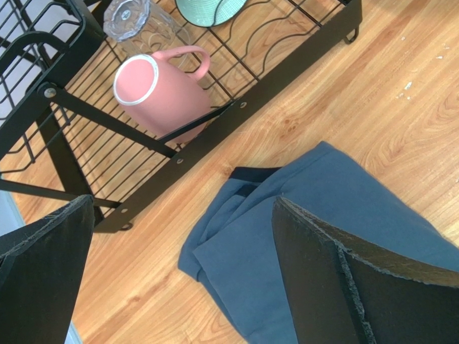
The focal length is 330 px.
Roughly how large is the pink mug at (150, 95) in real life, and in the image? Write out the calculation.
Actual size ≈ 9.7 cm
Opposite edges: (118, 101), (199, 86)
Size in the image = √((199 − 118)² + (101 − 86)²) = 82 px
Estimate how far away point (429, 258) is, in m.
0.277
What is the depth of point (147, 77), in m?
0.340
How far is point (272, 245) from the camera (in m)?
0.333
